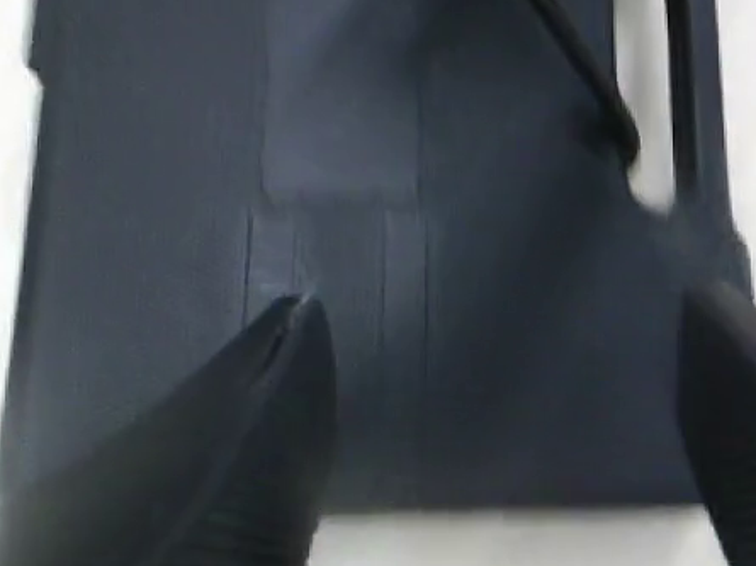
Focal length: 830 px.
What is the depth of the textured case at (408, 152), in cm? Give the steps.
Physical size ≈ 20.5 cm
Edges: (38, 152), (722, 152)
Size in the image = 722 − 38 = 684 px
Distance from the camera = focal length × physical size / size in the image = 830 × 20.5 / 684 = 24.9 cm
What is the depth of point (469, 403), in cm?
23.7
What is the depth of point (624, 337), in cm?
24.7
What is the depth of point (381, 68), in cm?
25.6
